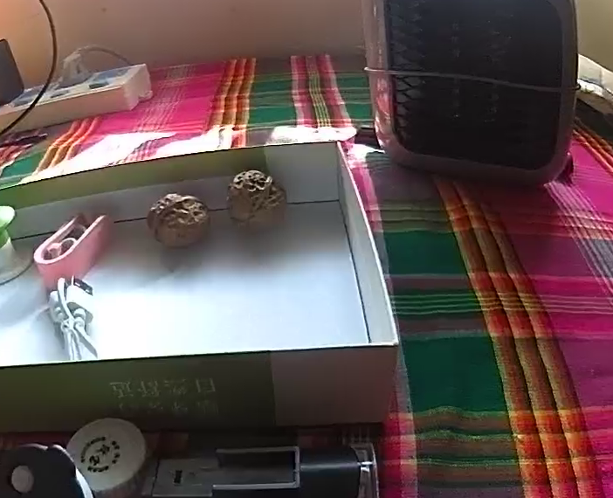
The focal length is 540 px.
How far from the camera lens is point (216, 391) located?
15.5cm

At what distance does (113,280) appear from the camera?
0.788 ft

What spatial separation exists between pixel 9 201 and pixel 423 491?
25.8 cm

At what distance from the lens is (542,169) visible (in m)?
0.285

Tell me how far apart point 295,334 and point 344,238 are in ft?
0.223

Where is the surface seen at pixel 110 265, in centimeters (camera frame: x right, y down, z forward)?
(-9.5, 0.6, 25.1)

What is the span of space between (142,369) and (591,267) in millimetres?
216

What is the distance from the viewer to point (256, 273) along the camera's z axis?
0.238m

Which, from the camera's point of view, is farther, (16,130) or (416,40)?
(16,130)

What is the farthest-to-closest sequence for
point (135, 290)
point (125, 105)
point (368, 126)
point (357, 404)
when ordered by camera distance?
1. point (125, 105)
2. point (368, 126)
3. point (135, 290)
4. point (357, 404)

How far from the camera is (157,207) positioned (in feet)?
0.815

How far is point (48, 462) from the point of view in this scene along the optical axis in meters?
0.127

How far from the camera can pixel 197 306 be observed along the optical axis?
0.222 meters

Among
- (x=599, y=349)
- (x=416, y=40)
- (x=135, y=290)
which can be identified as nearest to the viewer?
(x=599, y=349)

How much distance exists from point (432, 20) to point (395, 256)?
12.7 centimetres

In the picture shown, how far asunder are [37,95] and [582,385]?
0.504 m

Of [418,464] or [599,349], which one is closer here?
[418,464]

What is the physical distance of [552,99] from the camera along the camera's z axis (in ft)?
0.858

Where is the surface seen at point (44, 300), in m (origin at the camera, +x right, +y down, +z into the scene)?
(-0.123, 0.021, 0.233)

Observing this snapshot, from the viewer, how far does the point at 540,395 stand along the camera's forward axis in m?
0.180

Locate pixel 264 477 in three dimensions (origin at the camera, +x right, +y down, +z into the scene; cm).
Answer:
(-1.0, 6.0, 13.2)

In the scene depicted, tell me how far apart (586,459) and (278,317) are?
12.9 centimetres

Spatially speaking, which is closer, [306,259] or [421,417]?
[421,417]
